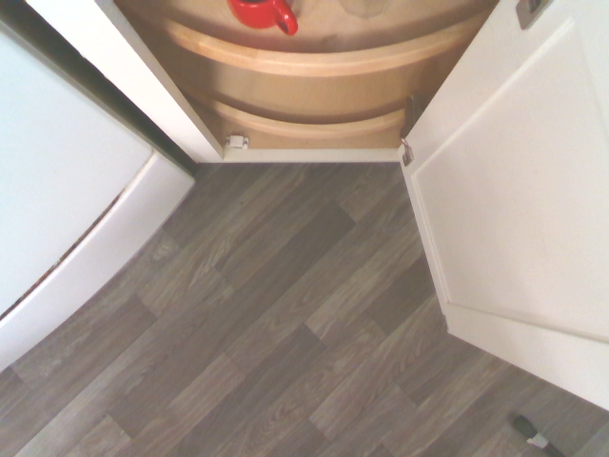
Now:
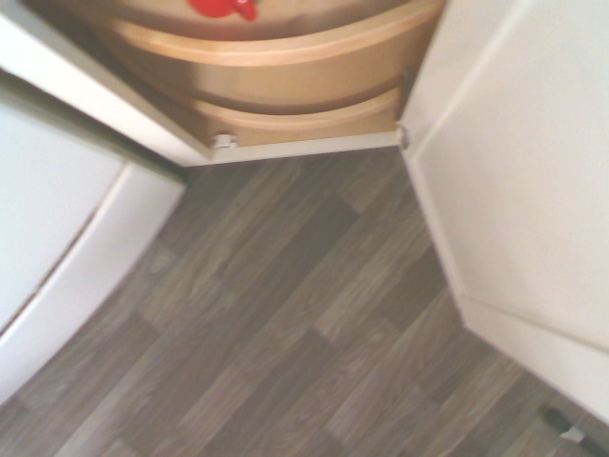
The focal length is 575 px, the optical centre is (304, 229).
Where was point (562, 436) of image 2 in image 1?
[528, 441]
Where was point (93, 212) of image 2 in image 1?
[119, 194]
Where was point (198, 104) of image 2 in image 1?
[217, 105]
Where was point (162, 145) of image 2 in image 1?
[184, 139]
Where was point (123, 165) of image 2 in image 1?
[151, 153]
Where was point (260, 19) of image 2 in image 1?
[298, 34]
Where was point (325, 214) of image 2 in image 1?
[324, 219]
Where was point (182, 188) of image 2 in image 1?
[192, 182]
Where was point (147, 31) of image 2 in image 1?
[195, 34]
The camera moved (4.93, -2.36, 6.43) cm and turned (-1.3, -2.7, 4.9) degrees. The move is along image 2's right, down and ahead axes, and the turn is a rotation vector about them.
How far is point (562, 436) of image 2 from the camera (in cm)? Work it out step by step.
In image 1: (528, 441)
Lens distortion: small
Corrected for the turn = (528, 441) rotated by (1.3, 2.7, -4.9) degrees = (575, 409)
Disparity in y = 409 − 436 = -27 px
Pixels from centre = 409 − 229 = 180 px
Depth = (focal length × move down − pixels from centre × move ahead) ÷ disparity = (575 × (-2.36) − 180 × 6.43) ÷ (-27) = (-1357 − 1157.4) ÷ (-27) = -2514.4 ÷ (-27) = 93.1 cm
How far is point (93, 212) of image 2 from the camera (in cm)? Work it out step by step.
In image 1: (119, 194)
Lens distortion: small
Corrected for the turn = (119, 194) rotated by (1.3, 2.7, -4.9) degrees = (145, 196)
Disparity in x = 145 − 93 = 52 px
Pixels from centre = 145 − 304 = -159 px
Depth = (focal length × move right − pixels from centre × move ahead) ÷ disparity = (575 × 4.93 − (-159) × 6.43) ÷ 52 = (2834.75 − (-1022.37)) ÷ 52 = 3857.12 ÷ 52 = 74.2 cm
